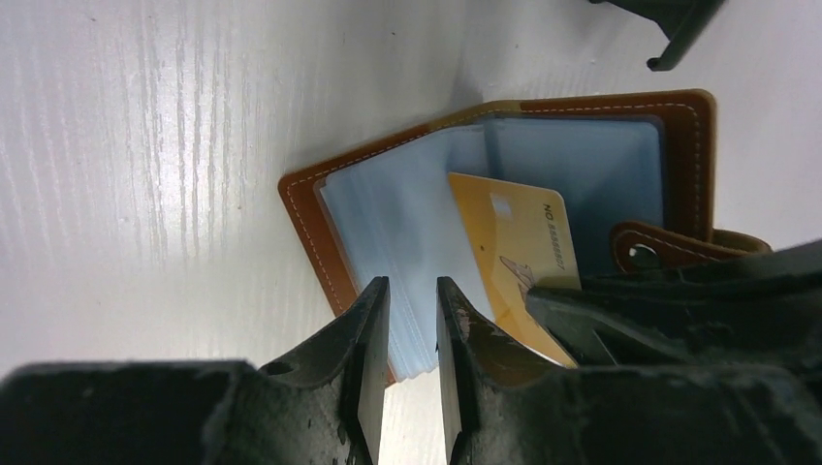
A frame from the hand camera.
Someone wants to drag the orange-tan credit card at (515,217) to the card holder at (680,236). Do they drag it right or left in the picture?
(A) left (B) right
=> B
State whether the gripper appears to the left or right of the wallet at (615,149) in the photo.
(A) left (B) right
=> A
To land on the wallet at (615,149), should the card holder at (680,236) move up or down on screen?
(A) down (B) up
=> B
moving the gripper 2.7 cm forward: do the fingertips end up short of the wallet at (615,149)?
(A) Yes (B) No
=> B
